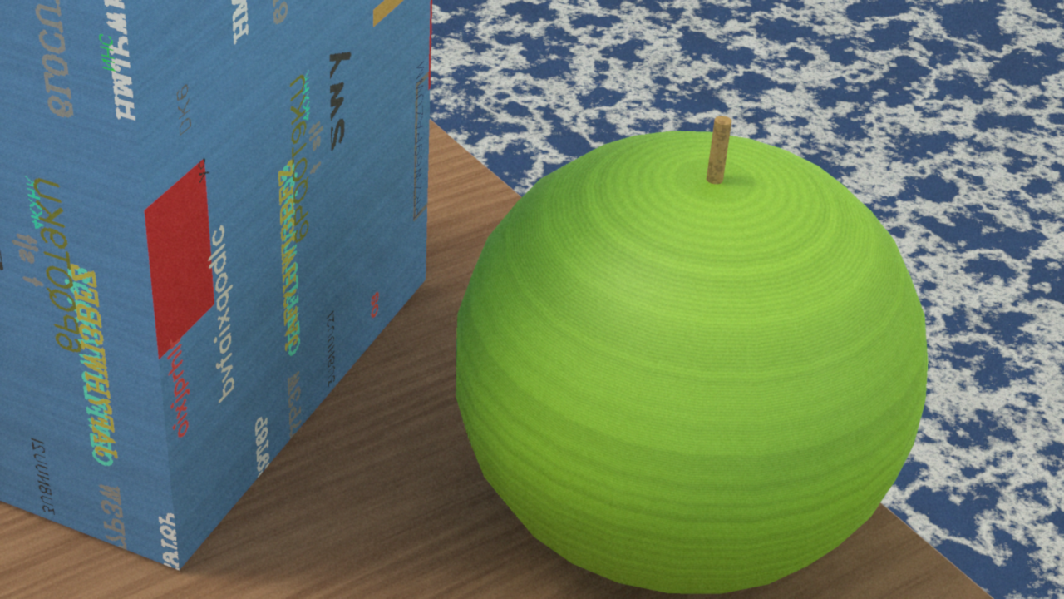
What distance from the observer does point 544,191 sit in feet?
0.85

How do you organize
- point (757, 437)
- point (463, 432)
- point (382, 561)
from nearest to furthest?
point (757, 437) < point (382, 561) < point (463, 432)

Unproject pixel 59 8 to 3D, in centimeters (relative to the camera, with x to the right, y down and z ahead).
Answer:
(-6.0, -3.7, 21.8)

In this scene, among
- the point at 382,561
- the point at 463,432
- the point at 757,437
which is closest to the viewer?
the point at 757,437

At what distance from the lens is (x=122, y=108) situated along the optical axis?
8.79 inches

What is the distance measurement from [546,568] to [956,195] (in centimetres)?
183.0

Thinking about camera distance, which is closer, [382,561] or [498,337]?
[498,337]

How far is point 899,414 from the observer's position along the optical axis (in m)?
0.25

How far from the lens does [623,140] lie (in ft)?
0.89

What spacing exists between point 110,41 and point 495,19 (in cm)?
212.6

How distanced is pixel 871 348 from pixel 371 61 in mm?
99

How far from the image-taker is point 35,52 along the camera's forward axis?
8.83 inches

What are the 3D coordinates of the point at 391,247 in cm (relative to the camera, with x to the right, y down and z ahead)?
(-2.6, -1.0, 31.9)

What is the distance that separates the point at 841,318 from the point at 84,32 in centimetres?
11.0

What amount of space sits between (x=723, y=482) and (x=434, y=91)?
6.381ft

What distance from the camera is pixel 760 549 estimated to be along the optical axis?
247mm

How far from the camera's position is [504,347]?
0.25 m

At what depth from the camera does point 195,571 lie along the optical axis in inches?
10.87

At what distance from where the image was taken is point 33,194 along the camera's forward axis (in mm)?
240

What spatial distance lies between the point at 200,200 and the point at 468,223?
117mm

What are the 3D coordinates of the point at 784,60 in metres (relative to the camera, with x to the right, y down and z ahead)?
(0.336, -0.318, 2.271)
